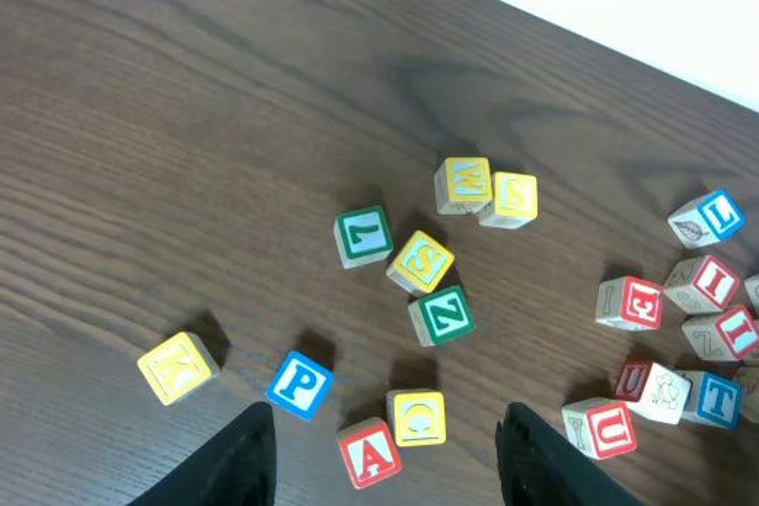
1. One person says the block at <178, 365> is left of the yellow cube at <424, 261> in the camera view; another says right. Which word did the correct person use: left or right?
left
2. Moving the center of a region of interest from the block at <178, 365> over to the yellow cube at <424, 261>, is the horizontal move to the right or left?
right
